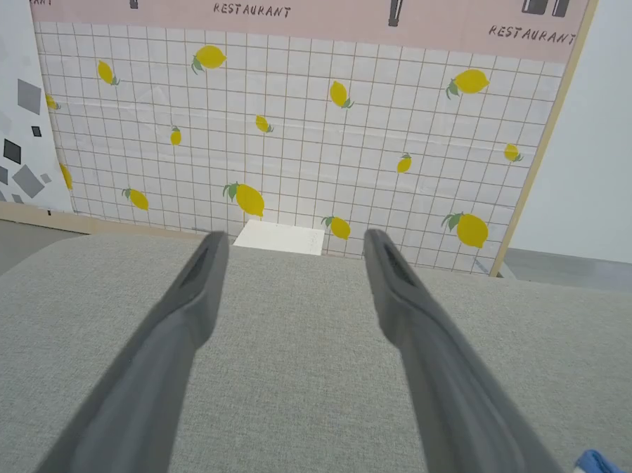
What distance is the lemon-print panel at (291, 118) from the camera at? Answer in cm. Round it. 82 cm
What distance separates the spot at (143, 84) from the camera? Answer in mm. 802 mm
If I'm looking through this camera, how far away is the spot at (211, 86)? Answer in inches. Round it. 31 in
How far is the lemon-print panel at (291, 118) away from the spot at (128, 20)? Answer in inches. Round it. 18 in
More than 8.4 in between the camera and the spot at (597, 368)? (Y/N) Y
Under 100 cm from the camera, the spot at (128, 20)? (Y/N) Y
